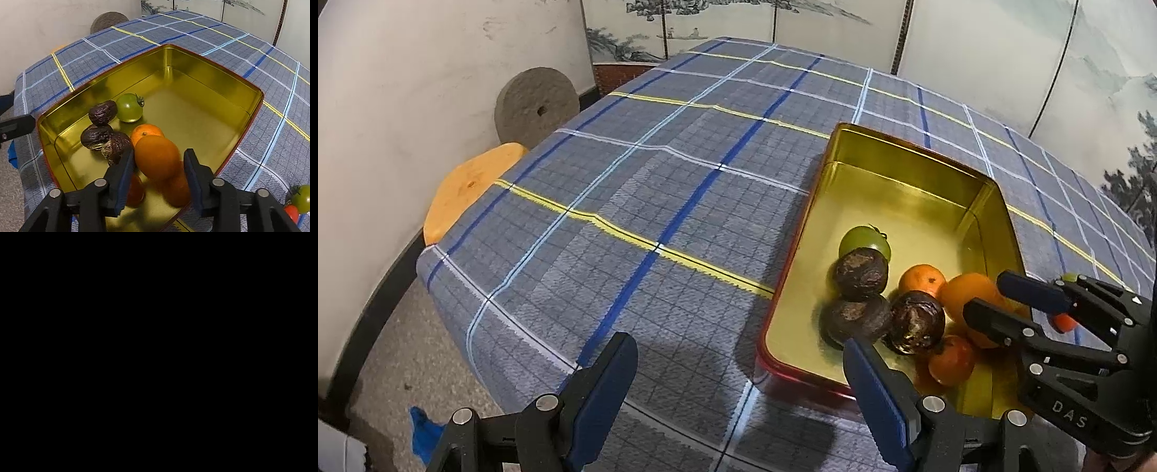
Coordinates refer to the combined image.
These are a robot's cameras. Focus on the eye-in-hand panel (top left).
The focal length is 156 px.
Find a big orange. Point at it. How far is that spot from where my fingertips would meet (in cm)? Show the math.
Where the fingertips would meet: at (159, 155), depth ≈ 12.9 cm
Big orange: at (156, 157), depth ≈ 9.6 cm
Forward = object depth - fingertip depth = 9.6 - 12.9 = -3.3 cm
Right of the fingertips ≈ -0.2 cm
Down from the fingertips ≈ -0.8 cm
Straight-line distance = √(forward² + right² + down²) = √((-3.3)² + (-0.2)² + (-0.8)²) = 3.4 cm
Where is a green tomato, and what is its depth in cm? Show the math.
Pixel: (129, 108)
Edges: (130, 93), (130, 122)
Apparent size = 122 - 93 = 29 px
Physical size ≈ 3.6 cm
Depth = focal length · physical size / apparent size = 156 · 3.6 / 29 = 19.4 cm
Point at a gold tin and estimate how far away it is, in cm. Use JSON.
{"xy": [210, 72], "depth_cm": 21.9}
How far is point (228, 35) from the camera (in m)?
0.402
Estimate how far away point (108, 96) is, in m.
0.223
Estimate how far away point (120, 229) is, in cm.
11.7
